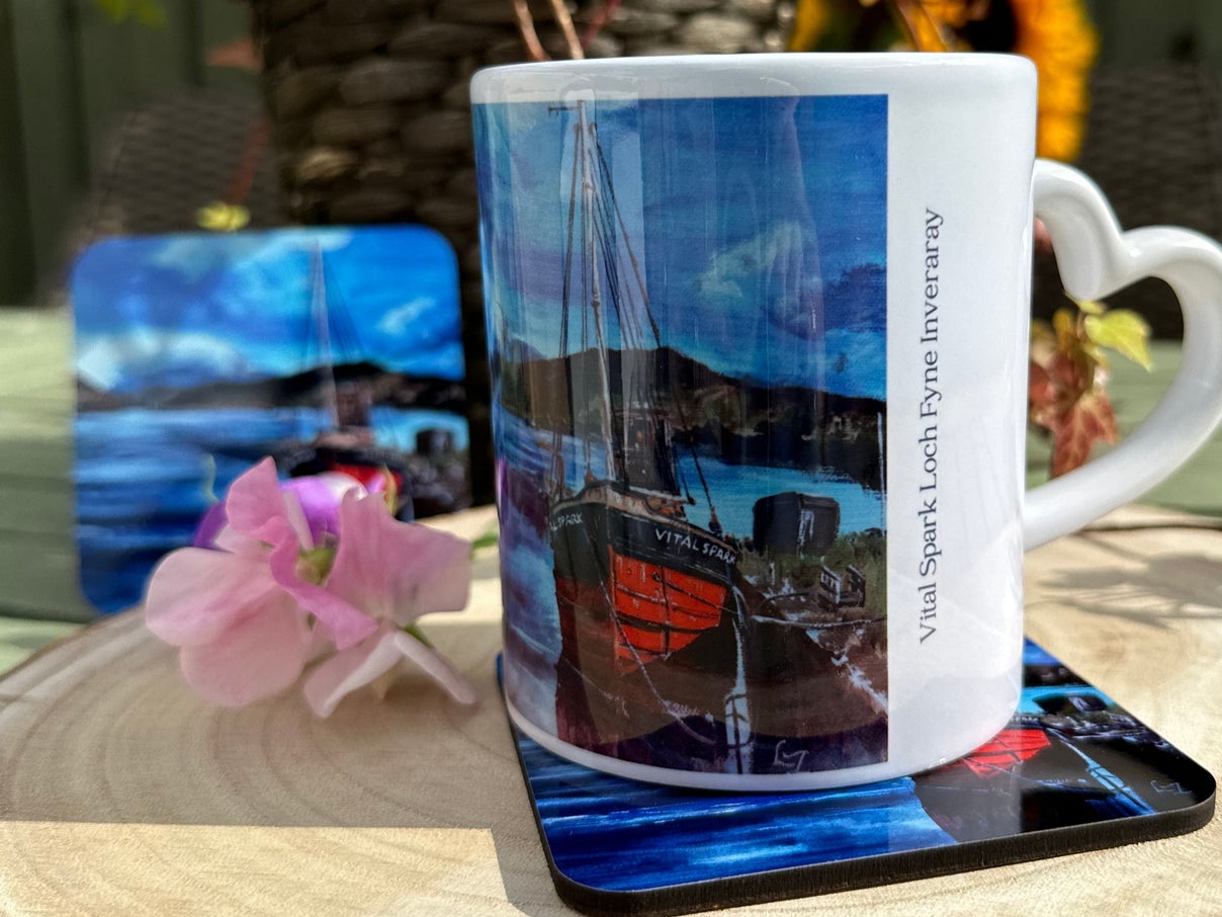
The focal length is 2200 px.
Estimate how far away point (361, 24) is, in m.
0.458
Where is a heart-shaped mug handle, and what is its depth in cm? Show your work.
Pixel: (1203, 345)
Edges: (1136, 497), (1145, 228)
Apparent size = sqrt((1145 - 1136)^2 + (497 - 228)^2) = 269 px
Real size ≈ 4.1 cm
Depth = focal length * real size / apparent size = 2200 * 4.1 / 269 = 33.5 cm
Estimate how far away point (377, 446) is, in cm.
45.2
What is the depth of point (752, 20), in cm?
47.6
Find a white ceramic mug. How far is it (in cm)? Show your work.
Pixel: (788, 405)
Edges: (718, 785), (858, 60)
Apparent size = sqrt((858 - 718)^2 + (785 - 60)^2) = 738 px
Real size ≈ 9.7 cm
Depth = focal length * real size / apparent size = 2200 * 9.7 / 738 = 28.9 cm
